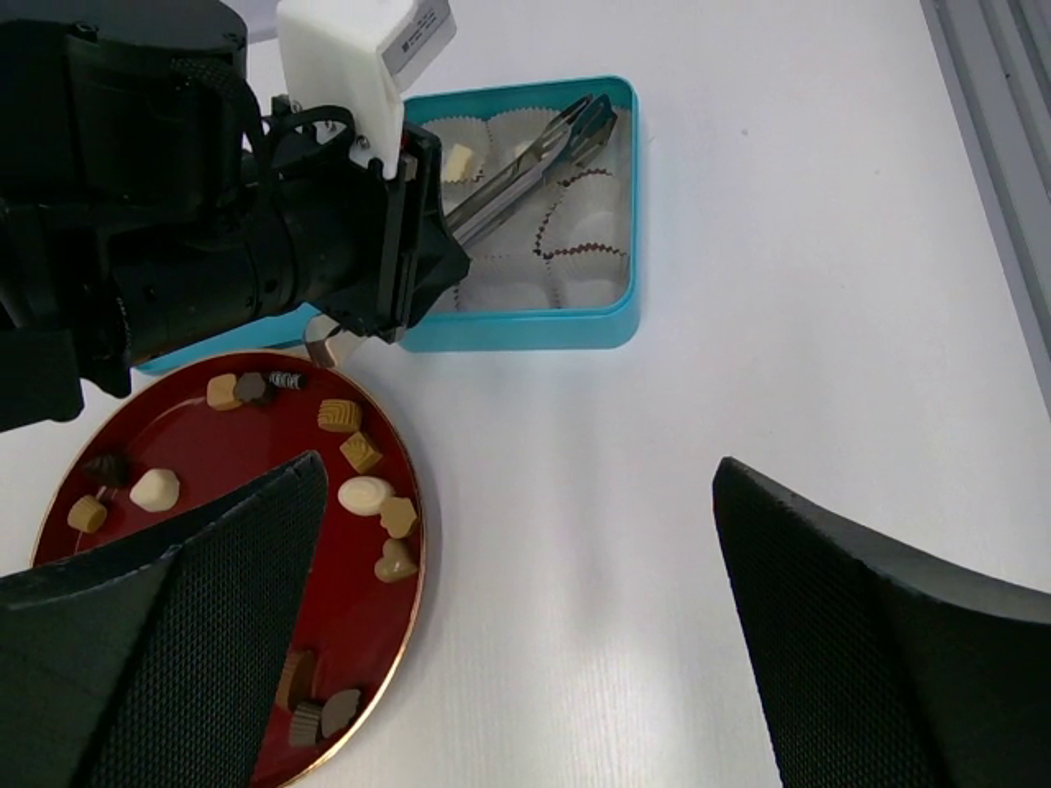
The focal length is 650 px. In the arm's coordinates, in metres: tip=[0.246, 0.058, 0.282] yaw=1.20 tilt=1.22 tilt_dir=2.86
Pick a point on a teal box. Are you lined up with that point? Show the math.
Teal box: pixel (542, 329)
Where the gripper would land if lowered vertically: (621, 563)
Gap right in the image: about -0.042 m
Gap up in the image: about 0.146 m
Image right, in the arm's axes = (cos(yaw), sin(yaw)) = (cos(1.20), sin(1.20)) = (0.362, 0.932)
Image up, in the arm's axes = (-sin(yaw), cos(yaw)) = (-0.932, 0.362)
Move = gap right * image right + gap up * image up = -0.042 * (0.362, 0.932) + 0.146 * (-0.932, 0.362) = (-0.151, 0.014) m
New position = tip + move = (0.246, 0.058) + (-0.151, 0.014) = (0.095, 0.072) m
Length of the move = sqrt((-0.151)^2 + 0.014^2) = 0.152 m
Lined up (within 0.02 m)? 0.152 >= 0.02, so no
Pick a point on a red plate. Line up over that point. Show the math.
Red plate: pixel (355, 623)
Where the gripper would land if lowered vertically: (621, 563)
Gap right in the image: about -0.175 m
Gap up in the image: about -0.037 m
Image right, in the arm's axes = (cos(yaw), sin(yaw)) = (cos(1.20), sin(1.20)) = (0.362, 0.932)
Image up, in the arm's axes = (-sin(yaw), cos(yaw)) = (-0.932, 0.362)
Move = gap right * image right + gap up * image up = -0.175 * (0.362, 0.932) + (-0.037) * (-0.932, 0.362) = (-0.029, -0.176) m
New position = tip + move = (0.246, 0.058) + (-0.029, -0.176) = (0.217, -0.118) m
Length of the move = sqrt((-0.029)^2 + (-0.176)^2) = 0.178 m
Already lined up (within 0.02 m)? 0.178 >= 0.02, so no
